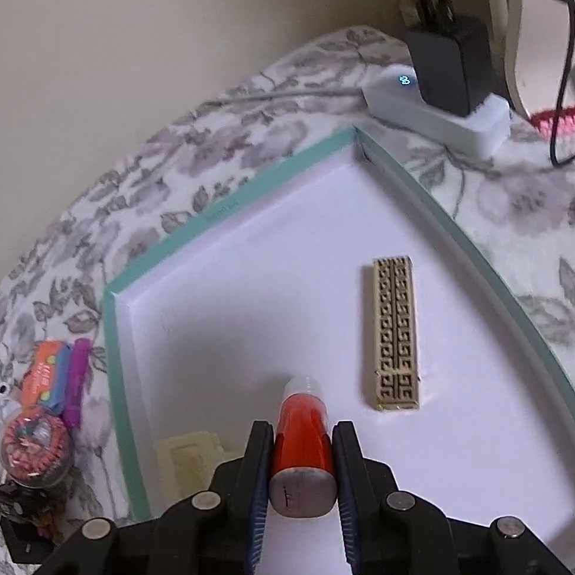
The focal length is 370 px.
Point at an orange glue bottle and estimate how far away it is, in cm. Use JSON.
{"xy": [303, 489], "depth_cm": 9.8}
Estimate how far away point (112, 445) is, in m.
0.242
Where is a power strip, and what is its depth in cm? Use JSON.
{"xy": [391, 97], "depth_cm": 22.8}
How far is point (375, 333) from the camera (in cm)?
17.9
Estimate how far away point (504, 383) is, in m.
0.159
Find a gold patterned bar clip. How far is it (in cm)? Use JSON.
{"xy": [395, 323], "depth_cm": 17.5}
